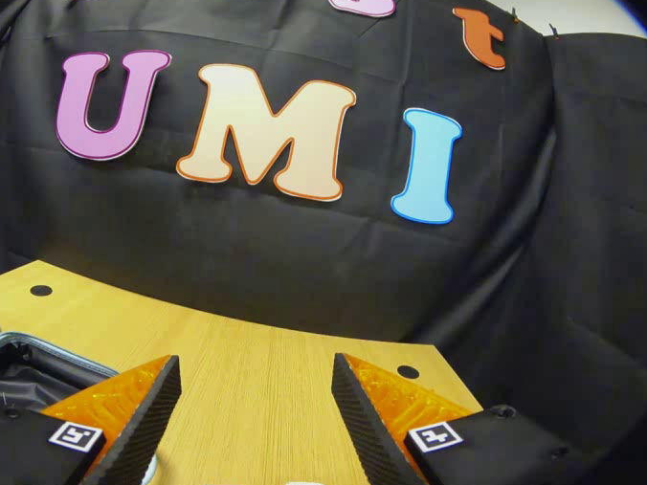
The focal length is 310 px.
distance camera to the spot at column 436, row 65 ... 69.0 cm
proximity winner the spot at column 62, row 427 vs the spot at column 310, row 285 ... The spot at column 62, row 427
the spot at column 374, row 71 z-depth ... 67.1 cm
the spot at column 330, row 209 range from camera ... 71.7 cm
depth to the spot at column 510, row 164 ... 76.2 cm
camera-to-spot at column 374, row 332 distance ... 81.8 cm
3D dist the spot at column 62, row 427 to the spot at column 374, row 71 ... 86.7 cm
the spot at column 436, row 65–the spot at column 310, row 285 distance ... 77.5 cm
